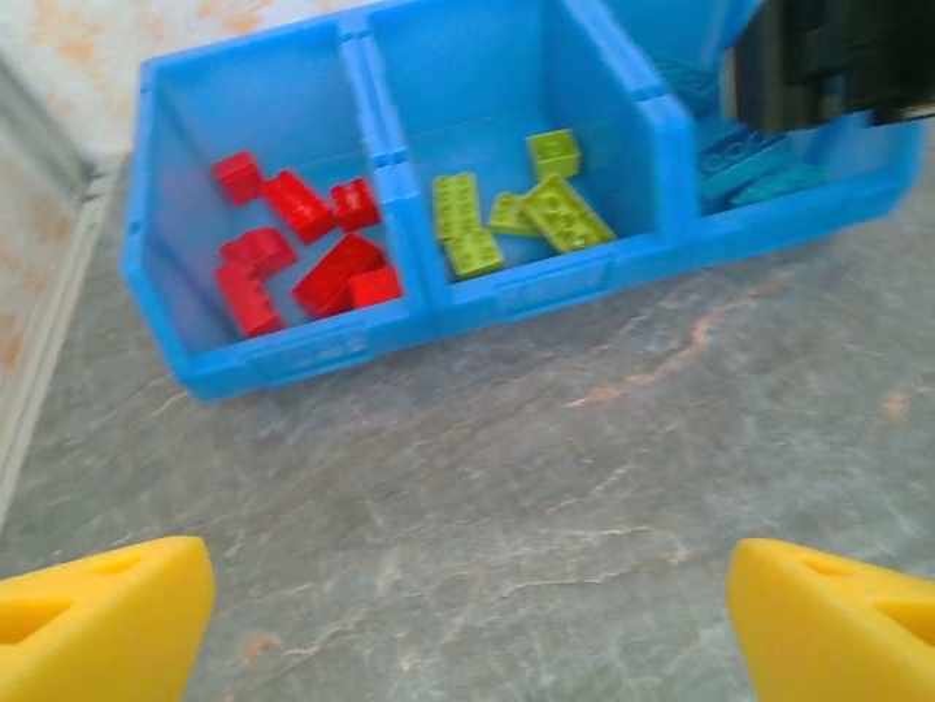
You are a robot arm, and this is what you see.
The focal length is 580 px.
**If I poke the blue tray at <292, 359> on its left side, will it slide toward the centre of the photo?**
Yes

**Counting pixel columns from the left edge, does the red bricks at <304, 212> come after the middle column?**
No

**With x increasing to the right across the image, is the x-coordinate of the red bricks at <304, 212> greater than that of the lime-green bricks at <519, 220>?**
No

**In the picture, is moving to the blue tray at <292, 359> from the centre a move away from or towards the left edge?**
Towards

